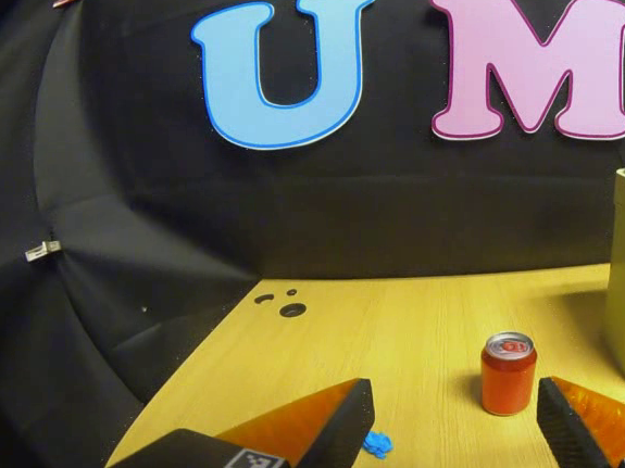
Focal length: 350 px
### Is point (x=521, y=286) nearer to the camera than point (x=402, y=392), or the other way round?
point (x=402, y=392)

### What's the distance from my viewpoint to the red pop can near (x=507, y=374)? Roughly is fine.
29 cm

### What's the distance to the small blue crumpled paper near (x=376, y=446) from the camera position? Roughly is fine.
32 cm

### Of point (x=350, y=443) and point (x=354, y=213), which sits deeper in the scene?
point (x=354, y=213)

